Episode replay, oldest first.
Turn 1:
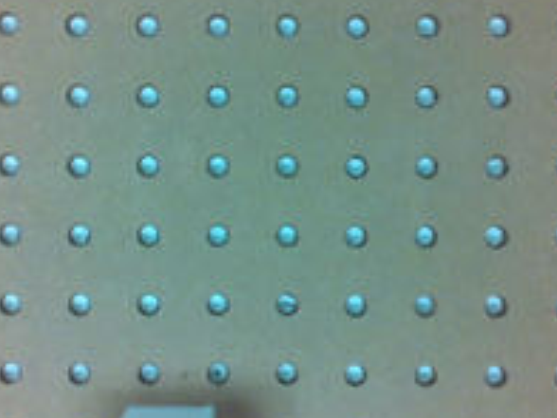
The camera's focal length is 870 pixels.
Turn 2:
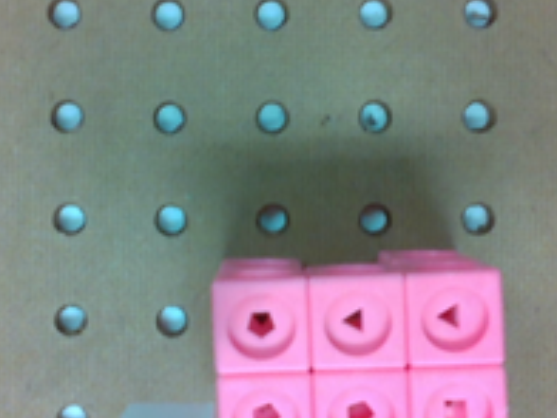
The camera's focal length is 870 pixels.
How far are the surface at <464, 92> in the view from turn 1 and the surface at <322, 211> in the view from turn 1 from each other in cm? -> The actual distance between the surface at <464, 92> in the view from turn 1 and the surface at <322, 211> in the view from turn 1 is close to 6.7 cm.
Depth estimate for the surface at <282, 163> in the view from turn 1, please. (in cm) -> Looking through the camera, the surface at <282, 163> in the view from turn 1 is about 31.9 cm away.
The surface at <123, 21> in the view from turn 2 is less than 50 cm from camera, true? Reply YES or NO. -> YES
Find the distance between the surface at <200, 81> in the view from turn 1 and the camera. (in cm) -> Measured from the camera, the surface at <200, 81> in the view from turn 1 is 31.6 cm away.
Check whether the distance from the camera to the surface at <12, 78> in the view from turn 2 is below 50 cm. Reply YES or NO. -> YES
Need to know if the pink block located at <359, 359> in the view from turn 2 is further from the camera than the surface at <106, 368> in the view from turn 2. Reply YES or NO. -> NO
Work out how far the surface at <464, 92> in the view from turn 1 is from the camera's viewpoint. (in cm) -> From the lens, the surface at <464, 92> in the view from turn 1 is about 31.8 cm away.
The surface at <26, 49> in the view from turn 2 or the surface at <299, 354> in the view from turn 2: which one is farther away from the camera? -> Out of the surface at <26, 49> in the view from turn 2 and the surface at <299, 354> in the view from turn 2, the one further from the camera is the surface at <26, 49> in the view from turn 2.
